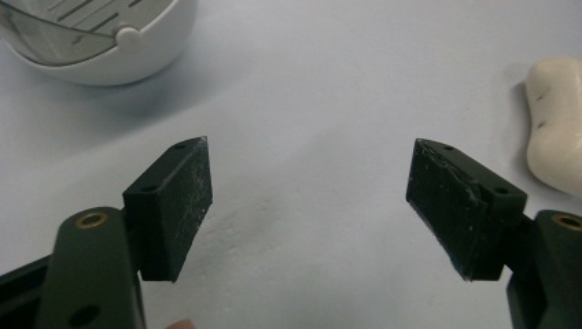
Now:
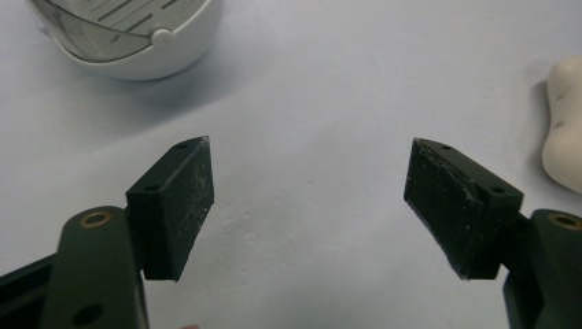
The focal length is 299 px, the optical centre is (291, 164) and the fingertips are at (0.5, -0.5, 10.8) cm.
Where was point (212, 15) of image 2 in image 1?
[182, 14]
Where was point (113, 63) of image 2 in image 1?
[73, 67]
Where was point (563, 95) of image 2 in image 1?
[542, 95]
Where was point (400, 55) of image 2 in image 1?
[382, 57]
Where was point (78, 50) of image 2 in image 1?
[34, 53]
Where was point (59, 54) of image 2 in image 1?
[12, 58]
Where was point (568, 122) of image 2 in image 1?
[550, 122]
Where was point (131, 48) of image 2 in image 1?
[94, 50]
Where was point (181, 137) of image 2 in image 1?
[160, 145]
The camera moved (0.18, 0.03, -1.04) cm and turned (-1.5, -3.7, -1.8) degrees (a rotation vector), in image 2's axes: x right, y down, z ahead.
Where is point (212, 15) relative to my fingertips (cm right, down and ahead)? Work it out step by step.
Same point in image 1: (182, 14)
Lens distortion: small
Without the rotation = (182, 14) rotated by (1.5, 3.7, 1.8) degrees = (207, 4)
Disparity in y = 4 - 15 = -11 px
Pixels from centre = 4 - 164 = -160 px
Depth = (focal length * move down - pixels from centre * move ahead) / disparity = (299 * 0.03 - (-160) * (-1.04)) / (-11) = (8.97 - 166.4) / (-11) = -157.43 / (-11) = 14.3 cm
Right of the camera = (x - centre x) * depth / focal length = (212 - 291) * 14.3 / 299 = -3.8 cm
Down from the camera = (y - centre y) * depth / focal length = (15 - 164) * 14.3 / 299 = -7.1 cm
From the fingertips = (right, down, depth) - fingertips = (-3.8, -7.1, 14.3) - (0.5, -0.5, 10.8) = (-4.3, -6.6, 3.5) cm
Between the fingers? no
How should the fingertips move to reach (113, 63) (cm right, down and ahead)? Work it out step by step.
Same point in image 1: (73, 67)
Lens distortion: small
Without the rotation = (73, 67) rotated by (1.5, 3.7, 1.8) degrees = (103, 56)
Disparity in x = 103 - 113 = -10 px
Pixels from centre = 103 - 291 = -188 px
Depth = (focal length * move right - pixels from centre * move ahead) / disparity = (299 * 0.18 - (-188) * (-1.04)) / (-10) = (53.82 - 195.52) / (-10) = -141.7 / (-10) = 14.2 cm
Right of the camera = (x - centre x) * depth / focal length = (113 - 291) * 14.2 / 299 = -8.5 cm
Down from the camera = (y - centre y) * depth / focal length = (63 - 164) * 14.2 / 299 = -4.8 cm
From the fingertips = (right, down, depth) - fingertips = (-8.5, -4.8, 14.2) - (0.5, -0.5, 10.8) = (-9.0, -4.3, 3.4) cm
Between the fingers? no
